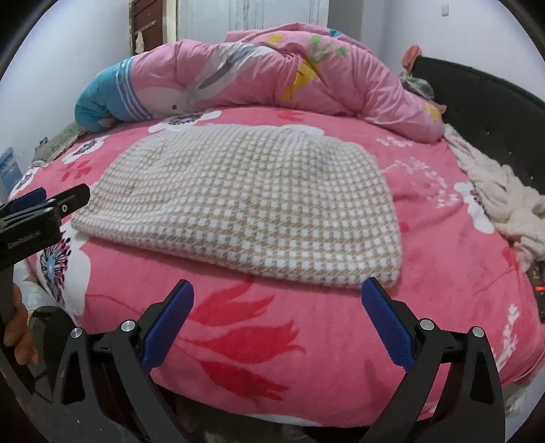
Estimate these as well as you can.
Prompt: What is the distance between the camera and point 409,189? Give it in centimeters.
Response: It's about 30.6 centimeters away.

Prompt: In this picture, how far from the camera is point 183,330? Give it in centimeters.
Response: Somewhere near 14.8 centimeters.

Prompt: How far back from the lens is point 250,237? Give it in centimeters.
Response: 18.5 centimeters or so.

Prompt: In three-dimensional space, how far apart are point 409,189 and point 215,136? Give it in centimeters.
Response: Close to 31.9 centimeters.

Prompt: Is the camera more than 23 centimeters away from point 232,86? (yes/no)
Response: Yes

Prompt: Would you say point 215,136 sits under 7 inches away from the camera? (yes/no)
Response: No

